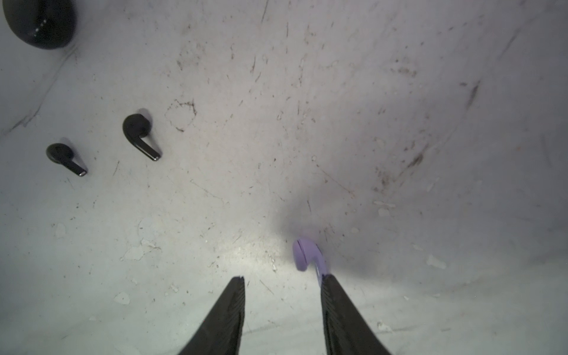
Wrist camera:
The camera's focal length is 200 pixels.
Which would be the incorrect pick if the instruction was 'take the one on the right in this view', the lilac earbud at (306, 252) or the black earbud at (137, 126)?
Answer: the black earbud
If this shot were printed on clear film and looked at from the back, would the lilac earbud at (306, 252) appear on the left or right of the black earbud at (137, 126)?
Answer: left
